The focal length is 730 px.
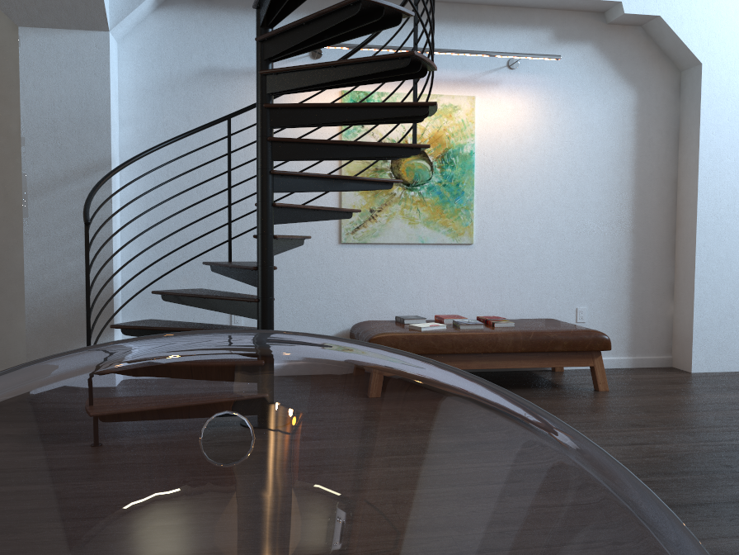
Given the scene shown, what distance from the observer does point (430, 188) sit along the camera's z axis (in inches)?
234

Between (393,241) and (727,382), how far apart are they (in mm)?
2835

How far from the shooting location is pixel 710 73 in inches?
234

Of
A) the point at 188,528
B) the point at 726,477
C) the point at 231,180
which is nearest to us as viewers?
the point at 188,528

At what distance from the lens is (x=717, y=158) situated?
599 cm

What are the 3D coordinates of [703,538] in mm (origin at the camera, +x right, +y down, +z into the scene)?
(1234, 961, 2663)

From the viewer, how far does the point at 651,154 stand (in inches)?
245

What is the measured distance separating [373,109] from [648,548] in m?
3.90

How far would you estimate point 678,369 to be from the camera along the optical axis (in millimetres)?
6210

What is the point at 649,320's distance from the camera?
6.29 m

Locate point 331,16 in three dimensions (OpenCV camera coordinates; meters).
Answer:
(-0.19, -1.30, 3.67)

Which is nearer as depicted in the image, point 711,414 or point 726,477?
point 726,477

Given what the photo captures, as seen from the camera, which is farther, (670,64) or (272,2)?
(670,64)

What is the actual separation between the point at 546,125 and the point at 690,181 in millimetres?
1301

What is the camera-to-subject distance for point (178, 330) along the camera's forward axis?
14.5ft

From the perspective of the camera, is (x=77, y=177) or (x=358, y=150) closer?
(x=358, y=150)

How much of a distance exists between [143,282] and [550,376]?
3.30 metres

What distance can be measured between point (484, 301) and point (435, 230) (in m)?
0.73

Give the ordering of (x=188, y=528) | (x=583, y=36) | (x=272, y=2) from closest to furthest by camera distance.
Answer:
(x=188, y=528) → (x=272, y=2) → (x=583, y=36)

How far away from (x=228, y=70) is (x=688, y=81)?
12.5ft

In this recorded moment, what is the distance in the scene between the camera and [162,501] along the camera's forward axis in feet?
1.71

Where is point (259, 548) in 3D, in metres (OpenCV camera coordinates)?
(-0.08, 0.20, 0.53)

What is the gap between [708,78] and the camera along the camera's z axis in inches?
234
